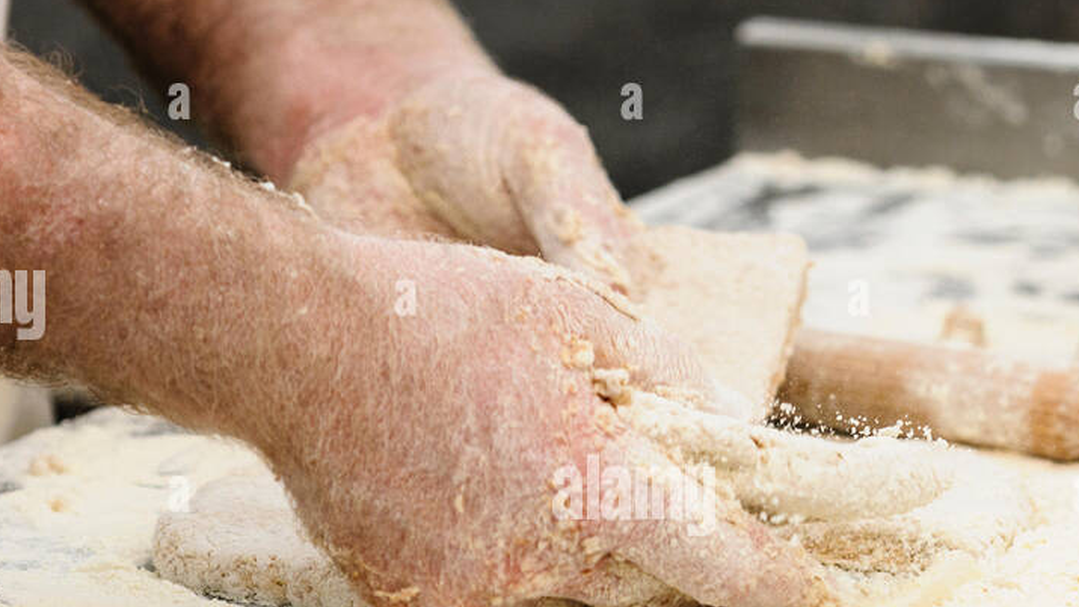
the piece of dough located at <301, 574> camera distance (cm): 93.7
